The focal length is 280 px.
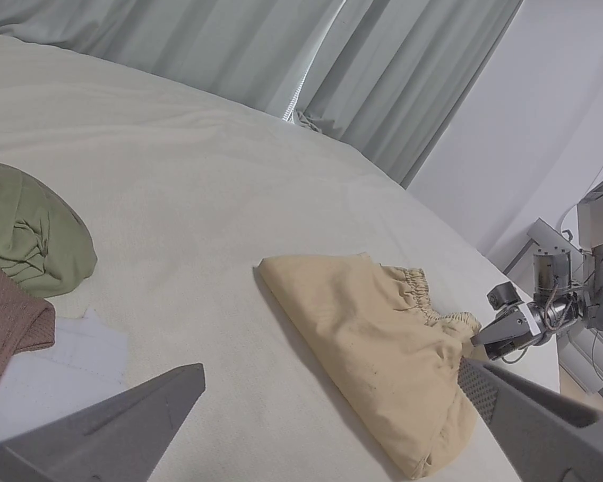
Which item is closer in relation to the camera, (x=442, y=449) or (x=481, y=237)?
(x=442, y=449)

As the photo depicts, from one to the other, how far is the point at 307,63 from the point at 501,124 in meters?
1.564

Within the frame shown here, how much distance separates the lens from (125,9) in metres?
0.681

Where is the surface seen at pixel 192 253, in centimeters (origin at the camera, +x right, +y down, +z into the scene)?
(-11.5, 1.4, 28.3)

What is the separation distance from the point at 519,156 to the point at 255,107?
6.153ft

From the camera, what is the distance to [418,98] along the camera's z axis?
1.641 m

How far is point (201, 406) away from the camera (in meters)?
0.170

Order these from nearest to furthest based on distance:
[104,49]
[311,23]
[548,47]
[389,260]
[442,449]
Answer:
[442,449] < [389,260] < [104,49] < [311,23] < [548,47]

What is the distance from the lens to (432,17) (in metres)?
1.212

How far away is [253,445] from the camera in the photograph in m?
0.163

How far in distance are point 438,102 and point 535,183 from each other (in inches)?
38.56

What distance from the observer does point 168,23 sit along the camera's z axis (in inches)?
31.00

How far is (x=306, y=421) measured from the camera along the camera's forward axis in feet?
0.641

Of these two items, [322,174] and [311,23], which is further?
[311,23]

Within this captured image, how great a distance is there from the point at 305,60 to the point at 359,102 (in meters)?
0.458

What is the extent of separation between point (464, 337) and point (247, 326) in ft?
0.854

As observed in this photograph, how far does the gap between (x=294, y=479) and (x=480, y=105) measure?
2.430m

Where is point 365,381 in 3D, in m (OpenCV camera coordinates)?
(0.052, 0.118, 0.213)

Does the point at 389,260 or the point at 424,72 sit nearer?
the point at 389,260

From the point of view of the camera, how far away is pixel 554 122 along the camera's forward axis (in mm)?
1402

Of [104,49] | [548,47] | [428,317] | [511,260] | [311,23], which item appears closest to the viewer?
[428,317]

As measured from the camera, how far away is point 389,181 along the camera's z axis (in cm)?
131.6

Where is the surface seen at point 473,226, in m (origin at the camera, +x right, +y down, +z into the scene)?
(1.330, -0.106, 1.897)
